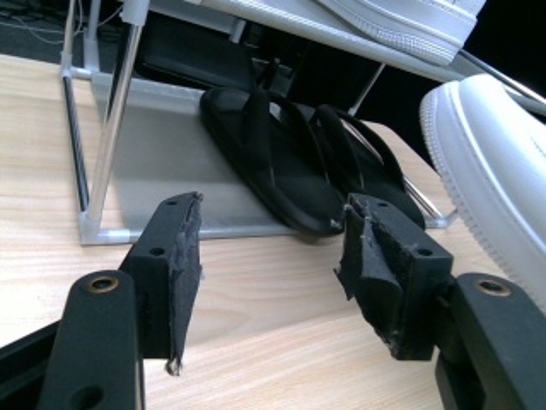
Pixel (104, 176) vs pixel (108, 70): is the first one nearer the camera?
yes
Find the real distance, not the image one, between pixel (217, 243) and pixel (104, 176). (Unit: millimetres)
~127 mm
Does the camera see pixel (475, 202) at a greater distance than pixel (217, 243)?
no
Please report the distance between the lens and pixel (451, 168). (Unit: millimetres)
~270 mm
Verify: pixel (442, 234) has smaller depth from the camera than pixel (323, 361).
no
Estimate how far pixel (323, 361) lies from pixel (475, 202) in the physical scene. (Unit: millimetres)
~158 mm
